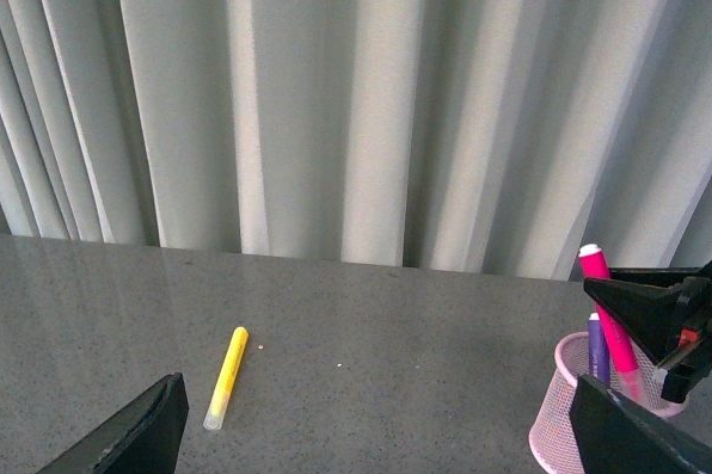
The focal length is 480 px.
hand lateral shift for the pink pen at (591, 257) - 17.0 centimetres right
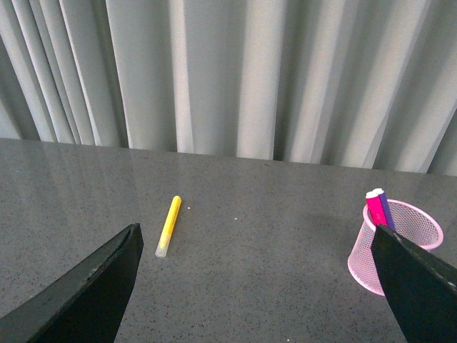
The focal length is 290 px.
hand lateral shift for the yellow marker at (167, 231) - 10.3 centimetres left
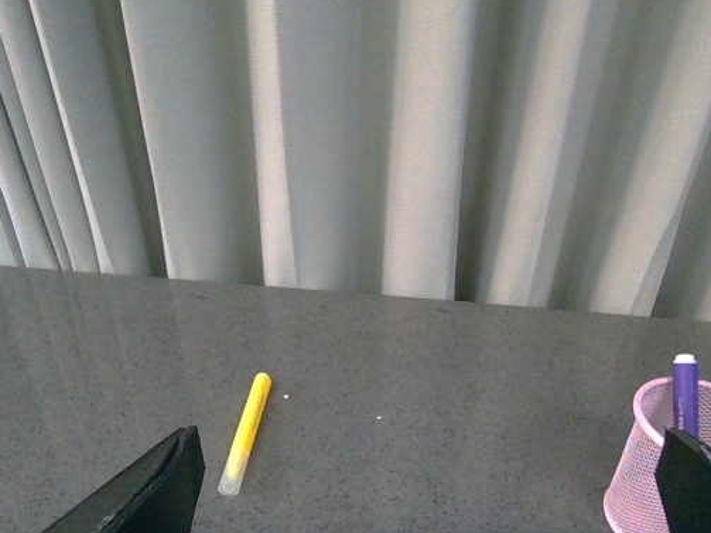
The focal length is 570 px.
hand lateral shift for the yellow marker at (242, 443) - 11.0 centimetres left
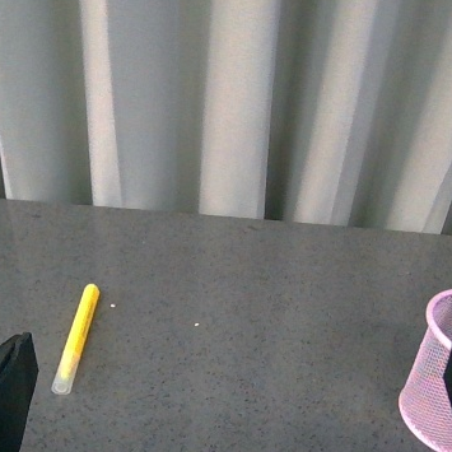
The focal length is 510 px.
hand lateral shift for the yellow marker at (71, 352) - 10.8 centimetres left
